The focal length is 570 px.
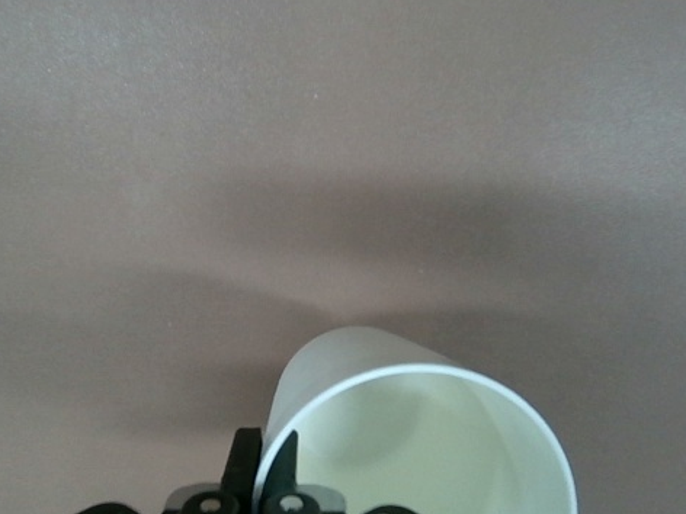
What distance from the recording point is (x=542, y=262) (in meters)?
0.239

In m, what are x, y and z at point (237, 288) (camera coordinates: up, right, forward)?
(-0.013, -0.044, 0.231)

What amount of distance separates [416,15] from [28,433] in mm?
238

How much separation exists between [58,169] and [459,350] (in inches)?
7.13

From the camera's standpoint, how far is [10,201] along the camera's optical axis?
21.6 centimetres

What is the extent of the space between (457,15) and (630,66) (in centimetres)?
7.0

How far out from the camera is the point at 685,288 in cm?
24.6

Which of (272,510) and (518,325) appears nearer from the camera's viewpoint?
(272,510)

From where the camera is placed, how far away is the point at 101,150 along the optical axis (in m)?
0.215

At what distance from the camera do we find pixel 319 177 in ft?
0.737

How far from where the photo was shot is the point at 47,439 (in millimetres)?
238

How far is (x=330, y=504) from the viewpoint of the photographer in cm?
12.7

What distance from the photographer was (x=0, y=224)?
218 mm

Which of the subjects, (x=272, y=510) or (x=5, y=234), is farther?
(x=5, y=234)

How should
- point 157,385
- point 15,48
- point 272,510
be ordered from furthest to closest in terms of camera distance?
1. point 157,385
2. point 15,48
3. point 272,510

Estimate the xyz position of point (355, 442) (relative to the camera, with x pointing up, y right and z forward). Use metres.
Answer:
(-0.070, 0.004, 0.213)

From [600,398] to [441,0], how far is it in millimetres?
180

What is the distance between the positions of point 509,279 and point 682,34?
0.369 feet

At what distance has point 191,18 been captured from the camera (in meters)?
0.209

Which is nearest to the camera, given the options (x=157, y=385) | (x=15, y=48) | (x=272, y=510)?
(x=272, y=510)

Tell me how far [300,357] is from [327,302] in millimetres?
32

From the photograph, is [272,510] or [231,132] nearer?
[272,510]

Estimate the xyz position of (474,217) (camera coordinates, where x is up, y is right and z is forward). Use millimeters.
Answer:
(16, 53, 233)
